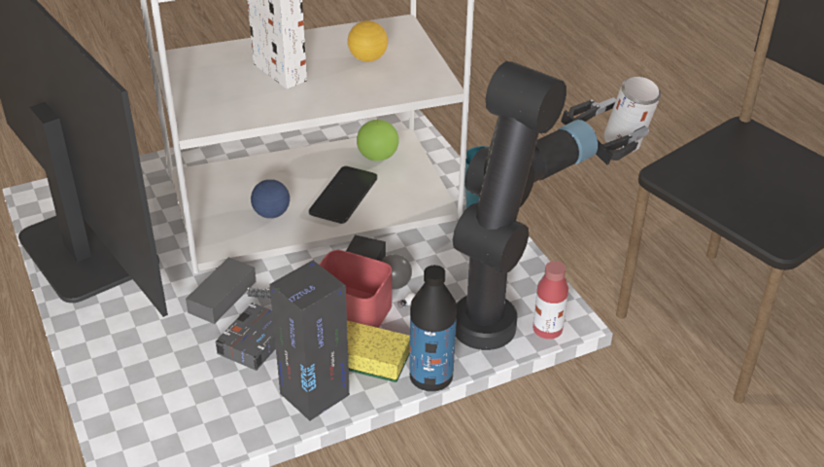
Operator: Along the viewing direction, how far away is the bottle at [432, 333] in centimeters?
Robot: 150 centimeters
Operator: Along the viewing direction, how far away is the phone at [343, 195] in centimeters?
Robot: 190 centimeters
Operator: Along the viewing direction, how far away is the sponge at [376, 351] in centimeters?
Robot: 159 centimeters
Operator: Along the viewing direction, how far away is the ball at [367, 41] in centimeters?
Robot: 175 centimeters
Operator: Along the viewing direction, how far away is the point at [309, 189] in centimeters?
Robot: 192 centimeters
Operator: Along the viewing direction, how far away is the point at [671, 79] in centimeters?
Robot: 380 centimeters
